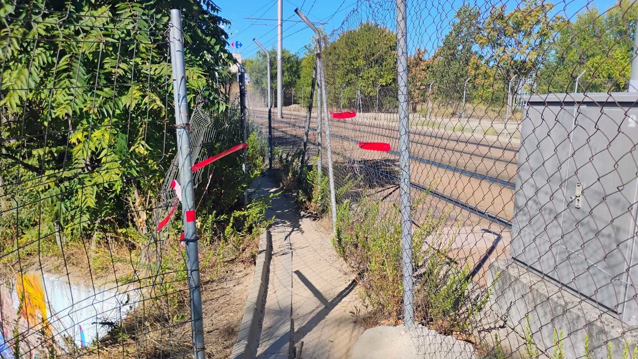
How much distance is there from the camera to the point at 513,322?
3234 mm

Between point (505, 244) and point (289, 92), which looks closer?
point (505, 244)

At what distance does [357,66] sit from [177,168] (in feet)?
9.20

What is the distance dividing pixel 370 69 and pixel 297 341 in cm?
283

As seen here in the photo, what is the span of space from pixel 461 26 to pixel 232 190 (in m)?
4.25

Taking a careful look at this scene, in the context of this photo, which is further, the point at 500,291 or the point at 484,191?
the point at 484,191

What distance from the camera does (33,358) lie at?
351cm

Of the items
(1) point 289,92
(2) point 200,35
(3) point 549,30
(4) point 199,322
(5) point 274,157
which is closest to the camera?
(3) point 549,30

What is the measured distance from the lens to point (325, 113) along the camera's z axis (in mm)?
5996

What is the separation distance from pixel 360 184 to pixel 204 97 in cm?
242

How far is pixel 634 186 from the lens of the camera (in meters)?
2.26

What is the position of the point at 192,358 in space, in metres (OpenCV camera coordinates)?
(-0.95, 1.34, 3.38)

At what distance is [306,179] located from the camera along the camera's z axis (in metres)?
8.27

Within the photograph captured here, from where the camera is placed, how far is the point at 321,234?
661 centimetres

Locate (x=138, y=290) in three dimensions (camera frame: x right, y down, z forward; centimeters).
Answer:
(-161, 100, 404)

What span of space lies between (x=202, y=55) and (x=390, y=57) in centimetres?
216

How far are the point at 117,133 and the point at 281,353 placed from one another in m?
2.69

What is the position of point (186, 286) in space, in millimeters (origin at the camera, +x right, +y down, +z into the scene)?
(-1249, 1006, 4266)

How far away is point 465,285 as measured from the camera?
3281 millimetres

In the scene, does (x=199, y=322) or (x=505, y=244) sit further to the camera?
(x=505, y=244)

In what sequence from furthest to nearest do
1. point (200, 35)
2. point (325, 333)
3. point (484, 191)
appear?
point (484, 191), point (200, 35), point (325, 333)

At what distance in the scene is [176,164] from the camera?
3324 millimetres

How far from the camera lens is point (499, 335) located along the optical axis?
124 inches
